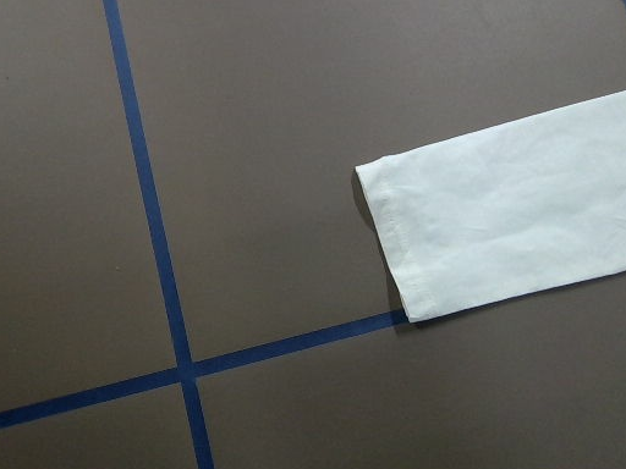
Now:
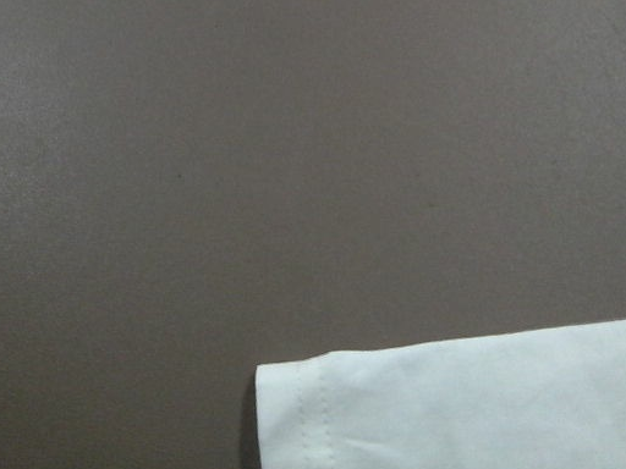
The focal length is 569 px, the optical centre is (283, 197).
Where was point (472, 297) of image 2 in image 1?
[431, 128]
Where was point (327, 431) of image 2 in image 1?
[387, 184]
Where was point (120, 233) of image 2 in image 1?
[283, 123]
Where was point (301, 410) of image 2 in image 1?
[376, 179]
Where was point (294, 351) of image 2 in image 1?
[368, 158]
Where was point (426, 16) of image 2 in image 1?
[395, 8]
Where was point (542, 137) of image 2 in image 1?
[450, 60]
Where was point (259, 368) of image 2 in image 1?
[357, 167]
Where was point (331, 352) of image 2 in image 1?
[383, 156]
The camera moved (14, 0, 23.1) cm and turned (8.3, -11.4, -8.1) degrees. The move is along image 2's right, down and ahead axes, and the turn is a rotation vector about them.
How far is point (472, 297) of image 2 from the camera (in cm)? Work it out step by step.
Same point in image 1: (431, 128)
Lens distortion: small
With the camera's turn undone = (431, 128) rotated by (-8.3, 11.4, 8.1) degrees = (562, 240)
Shift in x = 562 - 472 = 90 px
Pixels from centre = 562 - 283 = 279 px
Depth = (focal length * move right - pixels from centre * move ahead) / shift = (569 * 14 - 279 * 23.1) / 90 = (7966 - 6444.9) / 90 = 1521.1 / 90 = 16.9 cm
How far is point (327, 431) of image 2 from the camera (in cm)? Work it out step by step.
Same point in image 1: (387, 184)
Lens distortion: small
With the camera's turn undone = (387, 184) rotated by (-8.3, 11.4, 8.1) degrees = (506, 293)
Shift in x = 506 - 327 = 179 px
Pixels from centre = 506 - 283 = 223 px
Depth = (focal length * move right - pixels from centre * move ahead) / shift = (569 * 14 - 223 * 23.1) / 179 = (7966 - 5151.3) / 179 = 2814.7 / 179 = 15.7 cm
